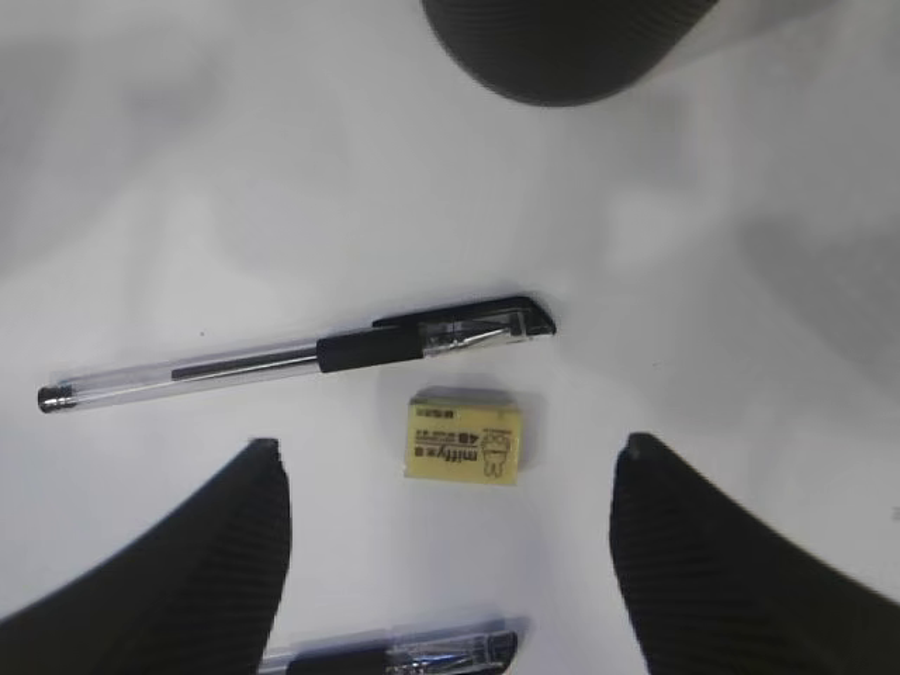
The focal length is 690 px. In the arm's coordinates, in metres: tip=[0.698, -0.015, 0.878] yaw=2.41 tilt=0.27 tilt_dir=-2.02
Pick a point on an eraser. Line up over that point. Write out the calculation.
Eraser: at (464, 438)
Where the gripper would land: (462, 354)
Gap right in the picture ≈ 0.001 m
Gap up in the picture ≈ -0.022 m
Picture right, in the arm's axes = (cos(yaw), sin(yaw)) = (cos(2.41), sin(2.41)) = (-0.744, 0.668)
Picture up, in the arm's axes = (-sin(yaw), cos(yaw)) = (-0.668, -0.744)
Move = gap right * picture right + gap up * picture up = 0.001 * (-0.744, 0.668) + (-0.022) * (-0.668, -0.744) = (0.014, 0.017) m
Target = tip + move = (0.698, -0.015) + (0.014, 0.017) = (0.712, 0.002) m
Distance to move = sqrt(0.014^2 + 0.017^2) = 0.022 m
Lined up already (within 0.02 m)? 0.022 >= 0.02, so no
